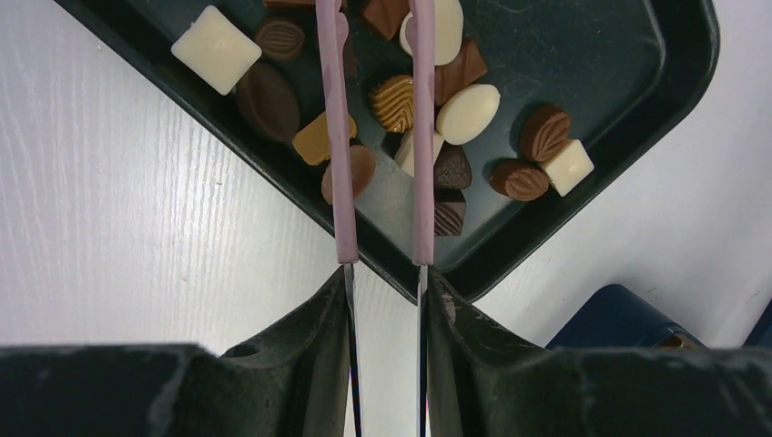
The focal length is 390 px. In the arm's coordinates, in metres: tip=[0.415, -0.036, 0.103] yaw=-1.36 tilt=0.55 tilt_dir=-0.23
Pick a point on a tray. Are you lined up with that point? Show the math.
Tray: at (612, 58)
Going straight down, the gripper lands at: (348, 194)
Error right in the image ≈ 0.165 m
Error up in the image ≈ 0.074 m
Image right, in the arm's axes = (cos(yaw), sin(yaw)) = (cos(-1.36), sin(-1.36)) = (0.209, -0.978)
Image up, in the arm's axes = (-sin(yaw), cos(yaw)) = (0.978, 0.209)
Move = error right * image right + error up * image up = 0.165 * (0.209, -0.978) + 0.074 * (0.978, 0.209) = (0.107, -0.146) m
Target = tip + move = (0.415, -0.036) + (0.107, -0.146) = (0.522, -0.182) m
Distance to move = sqrt(0.107^2 + (-0.146)^2) = 0.181 m
Lined up (within 0.02 m)? 0.181 >= 0.02, so no
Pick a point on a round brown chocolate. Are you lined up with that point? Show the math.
Round brown chocolate: at (518, 179)
Going straight down, the gripper lands at: (348, 194)
Error right in the image ≈ 0.101 m
Error up in the image ≈ 0.006 m
Image right, in the arm's axes = (cos(yaw), sin(yaw)) = (cos(-1.36), sin(-1.36)) = (0.209, -0.978)
Image up, in the arm's axes = (-sin(yaw), cos(yaw)) = (0.978, 0.209)
Move = error right * image right + error up * image up = 0.101 * (0.209, -0.978) + 0.006 * (0.978, 0.209) = (0.027, -0.098) m
Target = tip + move = (0.415, -0.036) + (0.027, -0.098) = (0.442, -0.134) m
Distance to move = sqrt(0.027^2 + (-0.098)^2) = 0.102 m
Lined up (within 0.02 m)? 0.102 >= 0.02, so no
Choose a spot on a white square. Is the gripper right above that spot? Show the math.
White square: at (213, 47)
Going straight down, the gripper lands at: (348, 194)
Error right in the image ≈ -0.059 m
Error up in the image ≈ 0.080 m
Image right, in the arm's axes = (cos(yaw), sin(yaw)) = (cos(-1.36), sin(-1.36)) = (0.209, -0.978)
Image up, in the arm's axes = (-sin(yaw), cos(yaw)) = (0.978, 0.209)
Move = error right * image right + error up * image up = -0.059 * (0.209, -0.978) + 0.080 * (0.978, 0.209) = (0.066, 0.074) m
Target = tip + move = (0.415, -0.036) + (0.066, 0.074) = (0.481, 0.038) m
Distance to move = sqrt(0.066^2 + 0.074^2) = 0.099 m
Lined up (within 0.02 m)? 0.099 >= 0.02, so no
